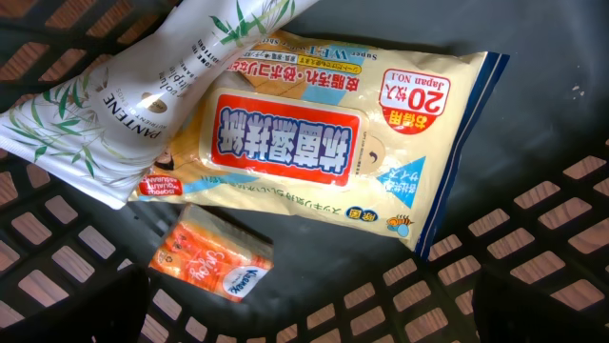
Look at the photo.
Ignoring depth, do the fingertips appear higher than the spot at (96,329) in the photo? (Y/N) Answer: Y.
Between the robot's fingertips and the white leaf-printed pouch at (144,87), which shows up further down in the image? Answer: The robot's fingertips are further down in the image.
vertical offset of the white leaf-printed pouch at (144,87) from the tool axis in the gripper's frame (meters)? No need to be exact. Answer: For the arm to point straight at the white leaf-printed pouch at (144,87), its up/down shift in the gripper's frame is 0.05 meters up.
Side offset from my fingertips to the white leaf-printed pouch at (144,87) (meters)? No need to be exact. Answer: It's 0.07 meters left.
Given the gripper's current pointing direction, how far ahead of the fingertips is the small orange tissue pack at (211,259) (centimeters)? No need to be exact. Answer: Around 9 centimeters to go.
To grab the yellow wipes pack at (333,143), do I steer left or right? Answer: Confirmed: right.
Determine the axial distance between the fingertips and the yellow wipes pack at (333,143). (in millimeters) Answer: Close to 95 millimeters.
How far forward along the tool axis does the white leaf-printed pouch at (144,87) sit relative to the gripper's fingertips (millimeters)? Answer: Still 70 millimeters.
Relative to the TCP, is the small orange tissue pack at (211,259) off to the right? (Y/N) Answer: N.
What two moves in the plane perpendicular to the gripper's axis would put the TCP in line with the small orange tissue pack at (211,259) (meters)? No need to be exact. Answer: Move the gripper 0.06 meters left and 0.08 meters down.
